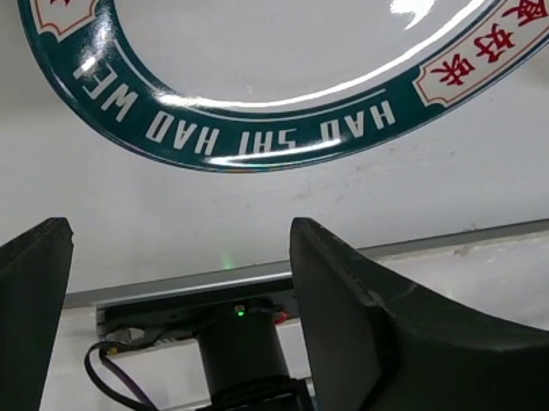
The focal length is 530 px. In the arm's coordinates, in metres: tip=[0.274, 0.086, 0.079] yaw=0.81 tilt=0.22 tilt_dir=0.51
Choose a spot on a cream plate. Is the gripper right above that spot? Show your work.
Cream plate: pixel (243, 3)
Going straight down, the gripper lands at: (150, 104)
Offset right in the picture ~ 0.035 m
Offset up in the picture ~ 0.022 m
Picture right, in the arm's axes = (cos(yaw), sin(yaw)) = (cos(0.81), sin(0.81)) = (0.689, 0.724)
Picture up, in the arm's axes = (-sin(yaw), cos(yaw)) = (-0.724, 0.689)
Move = offset right * picture right + offset up * picture up = 0.035 * (0.689, 0.724) + 0.022 * (-0.724, 0.689) = (0.008, 0.040) m
New position = tip + move = (0.274, 0.086) + (0.008, 0.040) = (0.282, 0.126) m
Distance to move = sqrt(0.008**2 + 0.040**2) = 0.041 m
Lined up (within 0.02 m)? 0.041 >= 0.02, so no
